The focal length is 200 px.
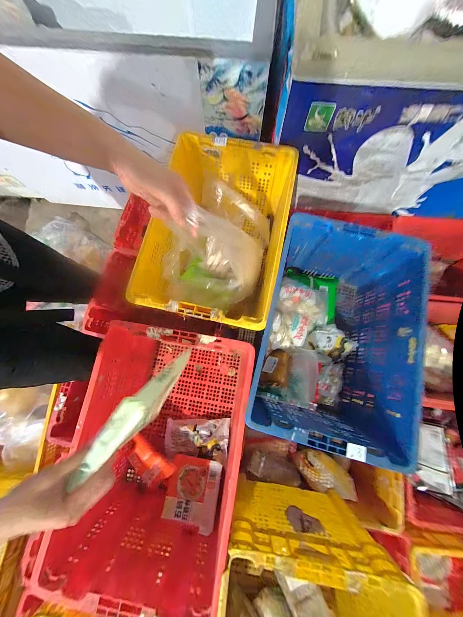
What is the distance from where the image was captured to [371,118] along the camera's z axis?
1.863 ft

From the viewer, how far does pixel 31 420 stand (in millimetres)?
828

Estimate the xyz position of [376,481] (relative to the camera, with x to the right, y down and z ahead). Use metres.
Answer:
(0.529, 0.632, 0.727)

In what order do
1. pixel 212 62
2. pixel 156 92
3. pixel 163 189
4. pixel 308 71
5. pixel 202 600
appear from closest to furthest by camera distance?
pixel 163 189 < pixel 202 600 < pixel 308 71 < pixel 212 62 < pixel 156 92

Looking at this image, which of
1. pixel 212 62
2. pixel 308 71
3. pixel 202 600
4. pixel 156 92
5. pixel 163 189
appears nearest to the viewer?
pixel 163 189

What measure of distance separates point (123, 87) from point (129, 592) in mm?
1333

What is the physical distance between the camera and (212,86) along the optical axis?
61.1cm

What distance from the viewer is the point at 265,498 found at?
0.62 metres

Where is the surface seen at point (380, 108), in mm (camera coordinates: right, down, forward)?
(406, -546, 545)

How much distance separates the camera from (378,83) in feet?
1.64

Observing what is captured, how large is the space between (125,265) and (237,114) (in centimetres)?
73.3

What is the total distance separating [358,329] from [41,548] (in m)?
1.40

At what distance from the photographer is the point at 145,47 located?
541 mm

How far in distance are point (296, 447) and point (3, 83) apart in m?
1.14

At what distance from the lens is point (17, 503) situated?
22.9 centimetres

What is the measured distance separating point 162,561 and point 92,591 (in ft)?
0.47

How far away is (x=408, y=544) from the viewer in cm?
66.5

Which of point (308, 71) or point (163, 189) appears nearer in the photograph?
point (163, 189)

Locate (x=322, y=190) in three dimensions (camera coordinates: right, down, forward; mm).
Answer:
(375, -487, 823)

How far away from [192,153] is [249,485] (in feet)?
3.74

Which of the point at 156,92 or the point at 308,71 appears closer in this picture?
the point at 308,71

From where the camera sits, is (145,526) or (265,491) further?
(265,491)

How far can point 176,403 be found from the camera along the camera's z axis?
0.76m
